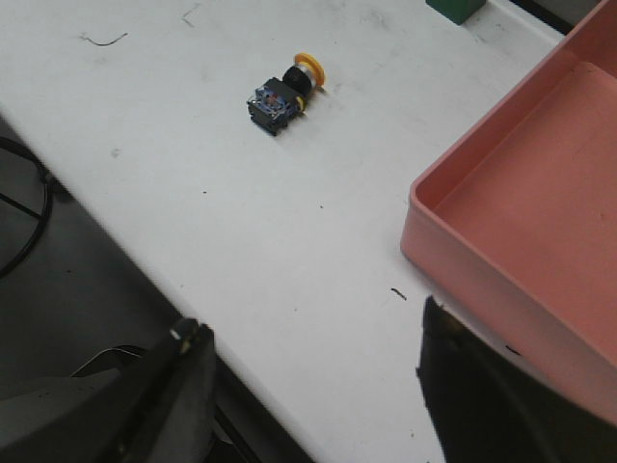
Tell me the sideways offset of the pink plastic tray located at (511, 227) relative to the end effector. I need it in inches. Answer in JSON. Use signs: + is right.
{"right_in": 6.8}
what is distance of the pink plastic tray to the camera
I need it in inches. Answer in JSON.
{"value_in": 16.2}
